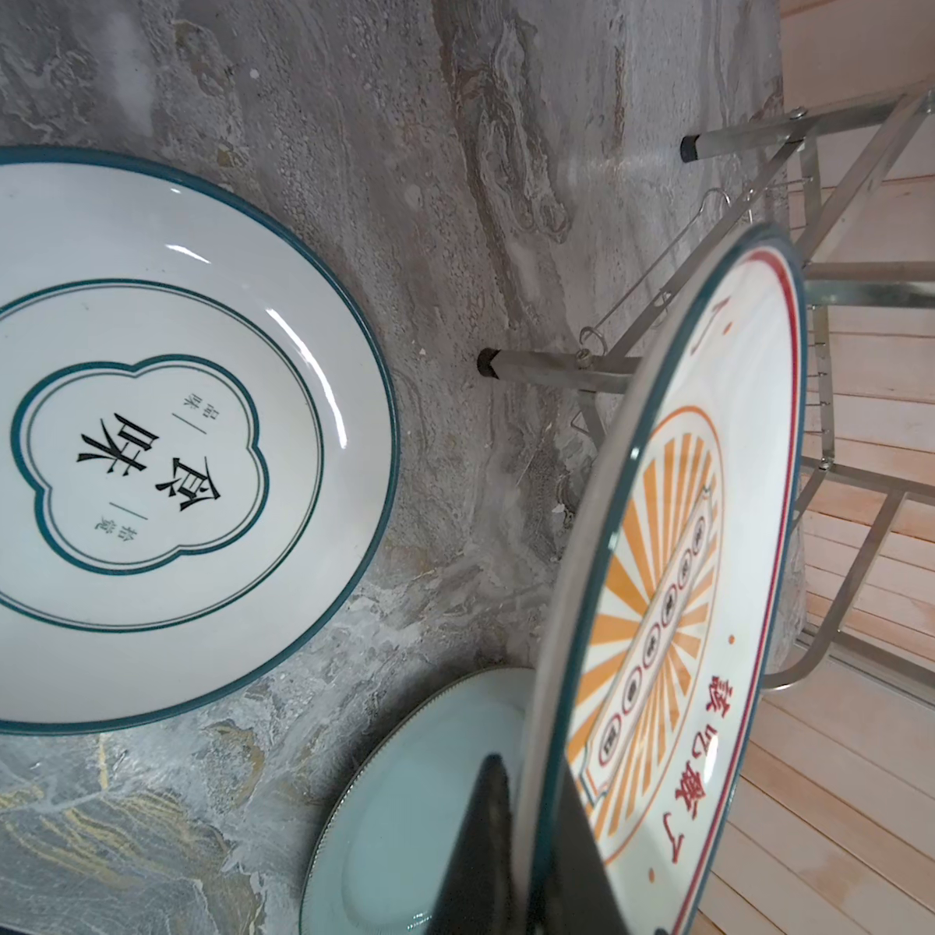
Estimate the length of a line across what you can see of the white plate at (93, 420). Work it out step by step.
Actual size ≈ 19.3 cm
Opposite edges: (93, 152), (93, 728)
Size in pixels = 728 - 152 = 576 px
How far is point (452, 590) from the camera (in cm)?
34.1
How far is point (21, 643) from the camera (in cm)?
19.3
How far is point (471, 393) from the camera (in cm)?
31.3
